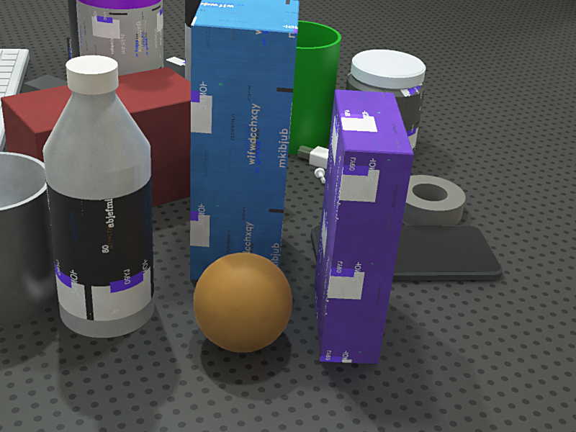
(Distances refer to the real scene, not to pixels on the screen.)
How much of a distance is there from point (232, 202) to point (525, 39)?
755 mm

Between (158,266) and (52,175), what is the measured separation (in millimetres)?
153

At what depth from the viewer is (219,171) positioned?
552 mm

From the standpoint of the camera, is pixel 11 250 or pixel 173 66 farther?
pixel 173 66

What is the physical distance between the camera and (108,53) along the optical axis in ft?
2.275

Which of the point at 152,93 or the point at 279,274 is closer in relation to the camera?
the point at 279,274

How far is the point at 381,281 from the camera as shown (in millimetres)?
499

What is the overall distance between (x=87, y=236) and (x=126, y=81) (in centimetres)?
22.8

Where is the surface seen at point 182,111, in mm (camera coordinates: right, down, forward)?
(-88, -88, 660)

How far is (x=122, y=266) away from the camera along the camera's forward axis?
1.689ft

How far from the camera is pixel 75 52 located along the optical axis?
806mm

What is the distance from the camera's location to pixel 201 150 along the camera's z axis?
0.544 m

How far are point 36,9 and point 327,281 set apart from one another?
31.43 inches

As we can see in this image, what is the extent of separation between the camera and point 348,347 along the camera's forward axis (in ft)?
1.730

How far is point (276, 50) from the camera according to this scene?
1.656 feet

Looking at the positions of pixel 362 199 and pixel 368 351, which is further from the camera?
pixel 368 351

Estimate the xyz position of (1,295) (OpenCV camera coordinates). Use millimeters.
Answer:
(-194, 54, 535)
